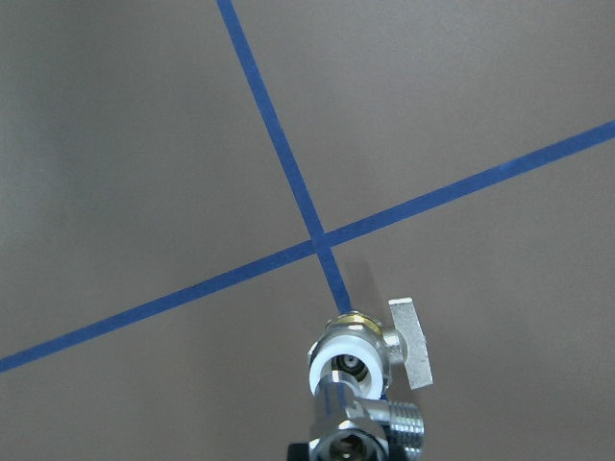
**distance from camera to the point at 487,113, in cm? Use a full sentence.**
The point at 487,113 appears at a camera distance of 28.1 centimeters.

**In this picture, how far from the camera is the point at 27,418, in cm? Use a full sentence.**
From where the picture was taken, the point at 27,418 is about 34.1 centimeters away.

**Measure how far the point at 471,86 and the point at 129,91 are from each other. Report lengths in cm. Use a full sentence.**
The point at 471,86 and the point at 129,91 are 24.2 centimeters apart.

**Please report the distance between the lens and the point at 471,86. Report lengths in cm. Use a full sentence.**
From the lens, the point at 471,86 is about 28.3 centimeters away.

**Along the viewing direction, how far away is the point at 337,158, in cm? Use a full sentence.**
The range from the camera to the point at 337,158 is 29.9 centimeters.

